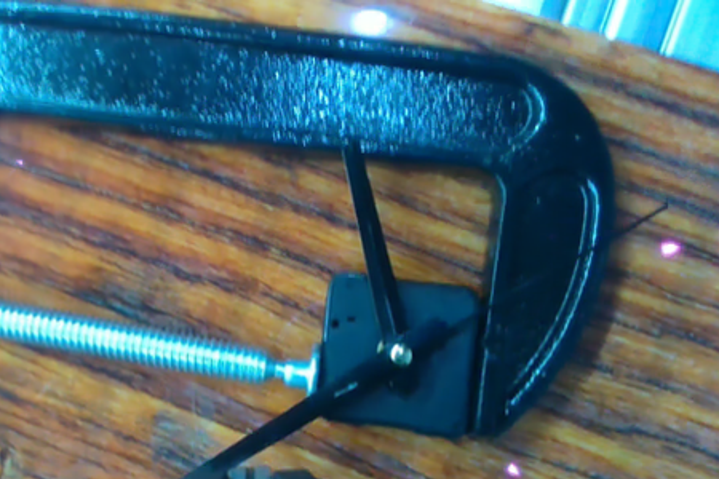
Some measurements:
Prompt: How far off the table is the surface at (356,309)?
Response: 0.021 meters

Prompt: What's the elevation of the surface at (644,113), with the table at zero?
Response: 0.000 meters

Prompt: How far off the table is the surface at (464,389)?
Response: 0.024 meters

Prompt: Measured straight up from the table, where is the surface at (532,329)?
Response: 0.017 meters

